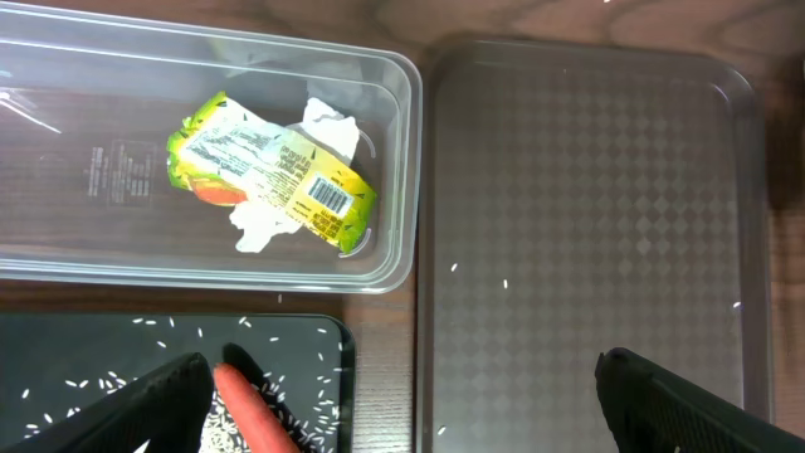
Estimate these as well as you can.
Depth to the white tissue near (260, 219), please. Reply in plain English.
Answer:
Looks like 28.9cm.
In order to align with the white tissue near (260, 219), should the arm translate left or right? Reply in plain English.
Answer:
Confirmed: left.
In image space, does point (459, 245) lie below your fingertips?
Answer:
No.
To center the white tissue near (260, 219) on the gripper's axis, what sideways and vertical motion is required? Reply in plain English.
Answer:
Go 10.2cm left and 5.0cm down.
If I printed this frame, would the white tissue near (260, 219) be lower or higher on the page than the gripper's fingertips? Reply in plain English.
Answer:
The white tissue near (260, 219) is higher in the frame.
